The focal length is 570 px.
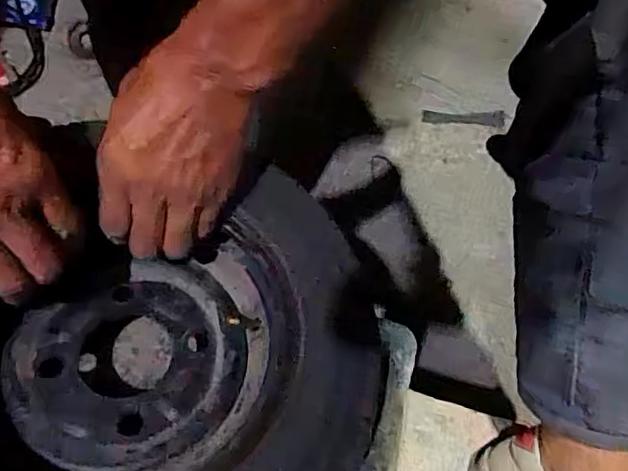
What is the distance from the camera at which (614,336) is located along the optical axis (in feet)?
1.26

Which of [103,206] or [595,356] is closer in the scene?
[103,206]

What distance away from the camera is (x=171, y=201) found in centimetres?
35.9

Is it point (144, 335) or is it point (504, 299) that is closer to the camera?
point (144, 335)

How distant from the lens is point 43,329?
1.317 ft

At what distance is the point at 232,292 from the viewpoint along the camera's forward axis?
0.43 m

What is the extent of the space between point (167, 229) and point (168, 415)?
4.86 inches

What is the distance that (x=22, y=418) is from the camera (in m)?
0.36

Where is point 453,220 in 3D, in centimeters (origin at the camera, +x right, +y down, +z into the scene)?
(26.5, -2.9, 108.2)

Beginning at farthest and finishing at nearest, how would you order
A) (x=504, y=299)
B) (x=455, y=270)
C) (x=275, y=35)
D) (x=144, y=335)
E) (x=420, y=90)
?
1. (x=420, y=90)
2. (x=455, y=270)
3. (x=504, y=299)
4. (x=144, y=335)
5. (x=275, y=35)

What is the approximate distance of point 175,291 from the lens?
1.413 feet

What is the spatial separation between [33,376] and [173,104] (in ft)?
0.68

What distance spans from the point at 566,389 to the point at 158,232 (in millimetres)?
319

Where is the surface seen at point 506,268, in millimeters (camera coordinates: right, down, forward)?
(321, 55, 952)

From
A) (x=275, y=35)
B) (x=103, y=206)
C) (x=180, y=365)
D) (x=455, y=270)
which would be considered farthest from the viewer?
(x=455, y=270)

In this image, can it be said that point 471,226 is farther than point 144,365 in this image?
Yes

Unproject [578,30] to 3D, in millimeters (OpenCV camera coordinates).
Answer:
(140, -108, 301)

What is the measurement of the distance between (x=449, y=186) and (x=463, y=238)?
0.12 metres

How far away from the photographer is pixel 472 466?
21.23 inches

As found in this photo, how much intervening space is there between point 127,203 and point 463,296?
2.367 feet

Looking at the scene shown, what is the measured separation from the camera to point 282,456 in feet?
1.09

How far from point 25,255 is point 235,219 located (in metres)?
0.14

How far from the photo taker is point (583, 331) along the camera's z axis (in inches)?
15.65
